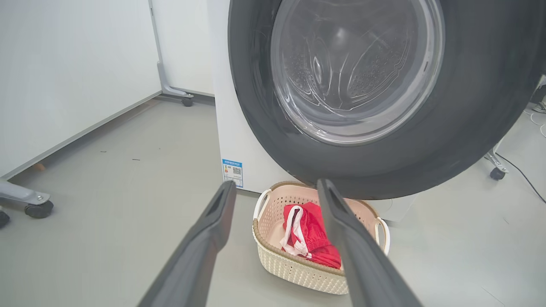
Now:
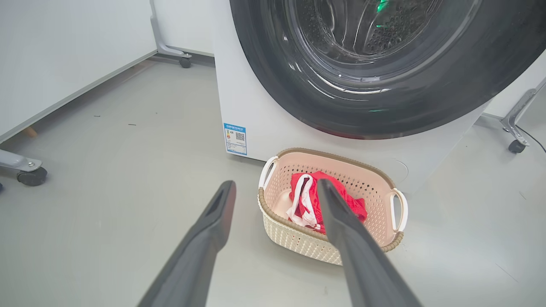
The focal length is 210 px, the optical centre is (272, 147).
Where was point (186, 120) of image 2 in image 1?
[186, 155]
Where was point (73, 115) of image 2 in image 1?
[80, 151]
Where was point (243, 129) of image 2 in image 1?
[240, 164]
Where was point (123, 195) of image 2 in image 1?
[125, 228]
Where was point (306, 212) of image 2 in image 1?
[297, 241]
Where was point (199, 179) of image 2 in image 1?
[198, 212]
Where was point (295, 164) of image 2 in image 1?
[288, 196]
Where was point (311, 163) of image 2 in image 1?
[302, 194]
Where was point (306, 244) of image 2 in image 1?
[298, 272]
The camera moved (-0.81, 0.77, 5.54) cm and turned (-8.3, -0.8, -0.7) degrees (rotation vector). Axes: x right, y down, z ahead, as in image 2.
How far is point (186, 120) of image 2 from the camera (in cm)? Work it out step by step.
Match in image 1: (186, 155)
Lens distortion: small
Without the rotation = (186, 155) rotated by (8.3, 0.8, 0.7) degrees = (189, 123)
Disparity in x = 189 - 186 = 3 px, too small to triangulate
Depth ≈ 74.6 cm
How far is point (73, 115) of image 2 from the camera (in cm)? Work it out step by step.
Match in image 1: (80, 151)
Lens distortion: too large to triangulate
Depth ≈ 70.4 cm
